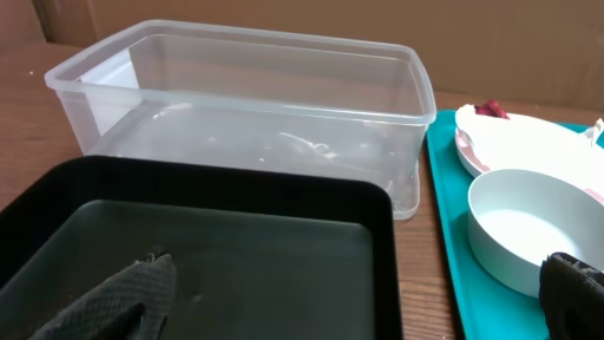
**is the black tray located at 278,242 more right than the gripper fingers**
no

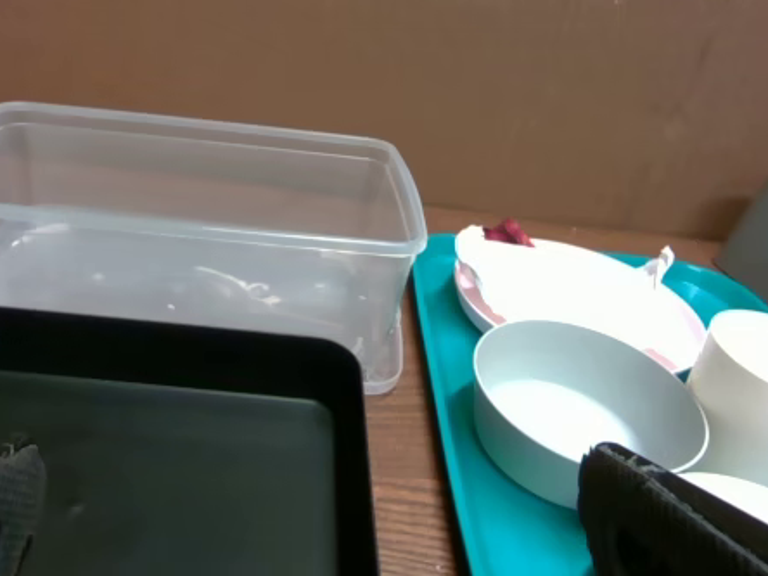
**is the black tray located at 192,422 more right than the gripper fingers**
no

